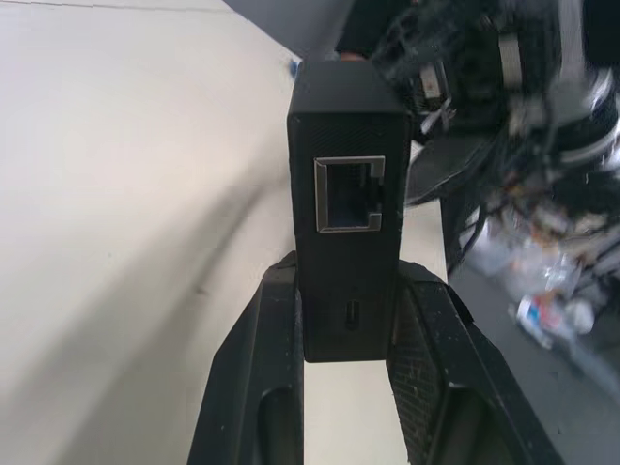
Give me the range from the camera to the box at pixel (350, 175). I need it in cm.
7 centimetres
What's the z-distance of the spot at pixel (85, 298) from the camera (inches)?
6 inches
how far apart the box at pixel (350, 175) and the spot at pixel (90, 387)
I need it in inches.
5 inches
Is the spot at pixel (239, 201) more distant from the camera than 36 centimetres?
nope
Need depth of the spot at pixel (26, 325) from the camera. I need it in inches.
5 inches
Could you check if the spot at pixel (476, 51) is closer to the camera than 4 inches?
nope
